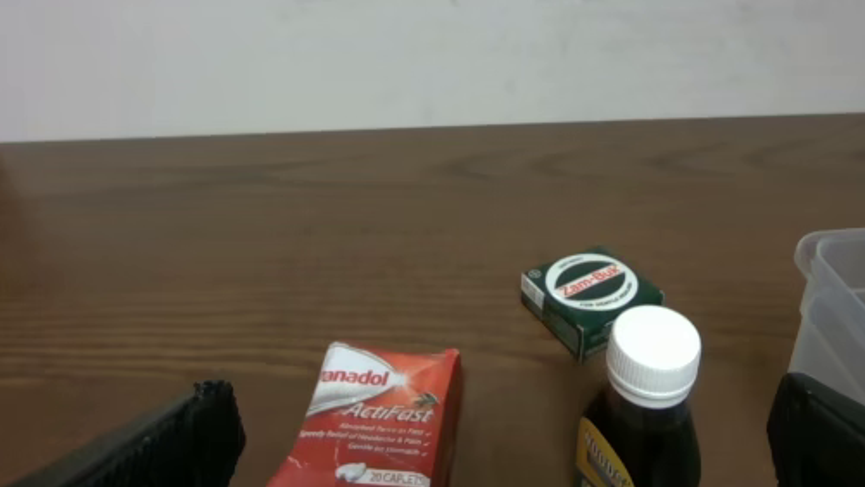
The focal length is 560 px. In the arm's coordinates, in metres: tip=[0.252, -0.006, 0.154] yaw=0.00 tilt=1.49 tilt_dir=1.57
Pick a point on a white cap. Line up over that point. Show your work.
White cap: pixel (653, 353)
Where the gripper would land: below the image
Gap right in the image ≈ 0.053 m
Gap up in the image ≈ 0.067 m
Image right, in the arm's axes = (cos(yaw), sin(yaw)) = (cos(0.00), sin(0.00)) = (1.000, 0.000)
Image up, in the arm's axes = (-sin(yaw), cos(yaw)) = (0.000, 1.000)
Move = gap right * image right + gap up * image up = 0.053 * (1.000, 0.000) + 0.067 * (0.000, 1.000) = (0.053, 0.067) m
New position = tip + move = (0.252, -0.006) + (0.053, 0.067) = (0.305, 0.061) m
Length of the move = sqrt(0.053^2 + 0.067^2) = 0.085 m
Lined up before the move (within 0.02 m)? 0.085 >= 0.02, so no
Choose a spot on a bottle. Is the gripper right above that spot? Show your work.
Bottle: pixel (637, 460)
Where the gripper would land: below the image
Gap right in the image ≈ 0.052 m
Gap up in the image ≈ 0.060 m
Image right, in the arm's axes = (cos(yaw), sin(yaw)) = (cos(0.00), sin(0.00)) = (1.000, 0.000)
Image up, in the arm's axes = (-sin(yaw), cos(yaw)) = (0.000, 1.000)
Move = gap right * image right + gap up * image up = 0.052 * (1.000, 0.000) + 0.060 * (0.000, 1.000) = (0.052, 0.060) m
New position = tip + move = (0.252, -0.006) + (0.052, 0.060) = (0.304, 0.054) m
Length of the move = sqrt(0.052^2 + 0.060^2) = 0.079 m
Lined up (within 0.02 m)? 0.079 >= 0.02, so no
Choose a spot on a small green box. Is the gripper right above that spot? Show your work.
Small green box: pixel (580, 287)
Where the gripper would land: below the image
Gap right in the image ≈ 0.054 m
Gap up in the image ≈ 0.206 m
Image right, in the arm's axes = (cos(yaw), sin(yaw)) = (cos(0.00), sin(0.00)) = (1.000, 0.000)
Image up, in the arm's axes = (-sin(yaw), cos(yaw)) = (0.000, 1.000)
Move = gap right * image right + gap up * image up = 0.054 * (1.000, 0.000) + 0.206 * (0.000, 1.000) = (0.054, 0.206) m
New position = tip + move = (0.252, -0.006) + (0.054, 0.206) = (0.306, 0.200) m
Length of the move = sqrt(0.054^2 + 0.206^2) = 0.213 m
Lined up (within 0.02 m)? 0.213 >= 0.02, so no
